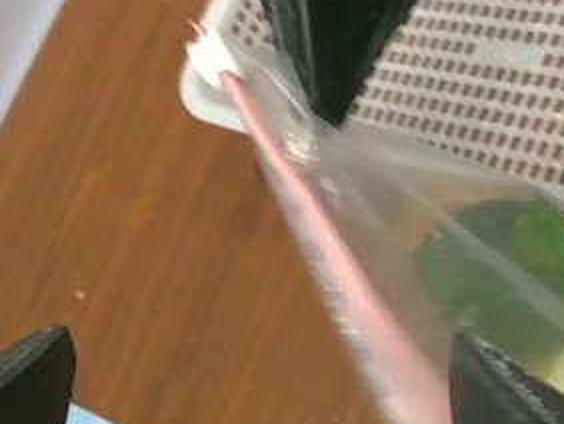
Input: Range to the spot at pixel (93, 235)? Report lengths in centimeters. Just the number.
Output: 66.5
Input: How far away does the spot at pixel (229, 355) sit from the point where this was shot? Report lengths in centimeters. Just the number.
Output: 55.7
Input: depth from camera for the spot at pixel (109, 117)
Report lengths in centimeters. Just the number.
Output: 71.1
